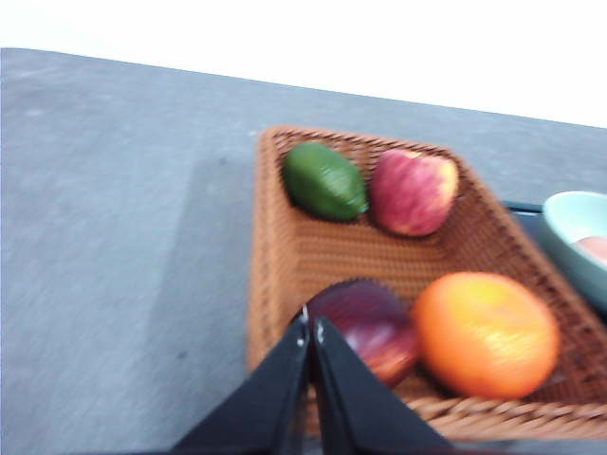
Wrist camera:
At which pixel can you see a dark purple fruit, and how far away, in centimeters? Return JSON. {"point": [365, 327], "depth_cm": 20.8}
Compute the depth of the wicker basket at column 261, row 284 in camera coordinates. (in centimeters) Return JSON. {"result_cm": 22.7}
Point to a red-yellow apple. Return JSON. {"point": [413, 191]}
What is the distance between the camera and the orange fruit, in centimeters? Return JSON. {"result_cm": 22.0}
